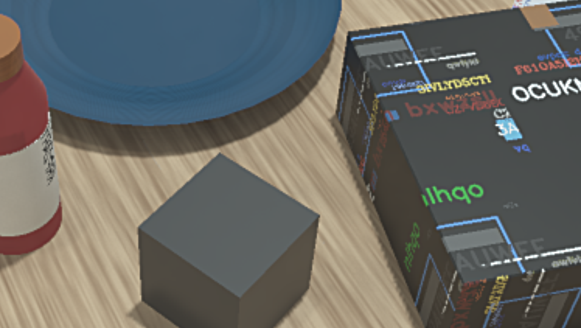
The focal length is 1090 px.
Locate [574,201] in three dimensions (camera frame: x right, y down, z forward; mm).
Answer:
(121, 16, 482)

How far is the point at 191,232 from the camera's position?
1.512 ft

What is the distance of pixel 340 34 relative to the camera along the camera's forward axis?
2.068 feet

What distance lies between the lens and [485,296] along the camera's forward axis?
0.460 m

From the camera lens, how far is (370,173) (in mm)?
545

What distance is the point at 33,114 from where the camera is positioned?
457 millimetres

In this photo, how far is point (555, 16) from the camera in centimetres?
56.1

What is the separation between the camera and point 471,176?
48.7 cm

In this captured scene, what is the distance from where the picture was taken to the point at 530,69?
535 mm

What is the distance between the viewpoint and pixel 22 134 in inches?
17.96
